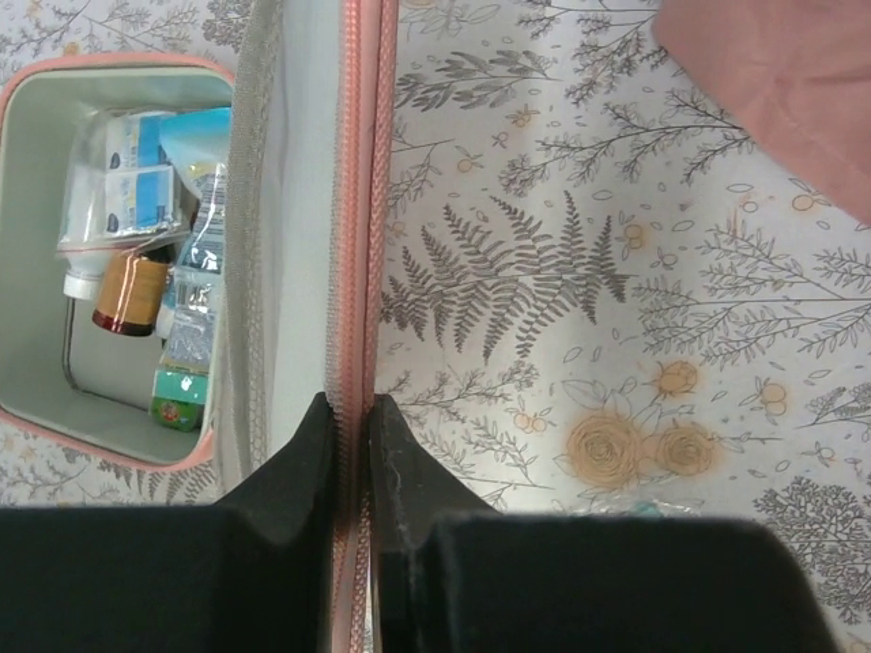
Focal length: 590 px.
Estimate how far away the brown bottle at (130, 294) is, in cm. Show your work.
True span ~ 6.2 cm
Opposite edges: (120, 333), (143, 251)
Span in pixels = sqrt((143 - 120)**2 + (333 - 251)**2) = 85 px
Distance from the camera = focal length * true span / span in pixels = 590 * 6.2 / 85 = 43.0 cm
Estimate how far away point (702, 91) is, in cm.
30.8
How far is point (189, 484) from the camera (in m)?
0.462
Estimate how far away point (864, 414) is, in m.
0.285
